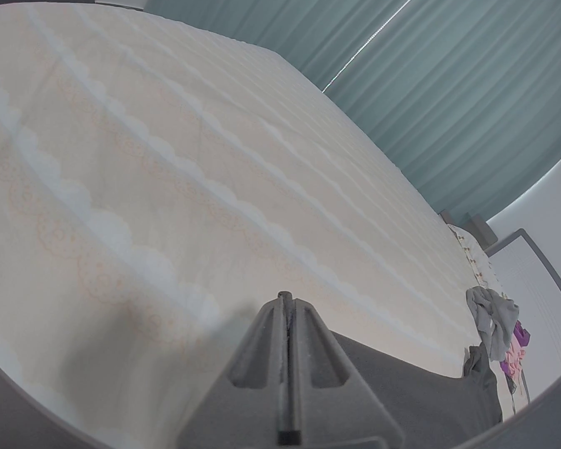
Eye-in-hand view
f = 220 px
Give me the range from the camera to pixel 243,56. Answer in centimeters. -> Around 47.5 cm.
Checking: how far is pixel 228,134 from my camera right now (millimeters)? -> Around 209 mm.
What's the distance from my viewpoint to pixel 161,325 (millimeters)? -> Around 90 mm.
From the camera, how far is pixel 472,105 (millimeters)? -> Around 974 mm.
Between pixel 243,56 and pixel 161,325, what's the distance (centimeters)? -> Around 63.4 cm.
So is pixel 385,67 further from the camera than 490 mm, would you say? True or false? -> True.
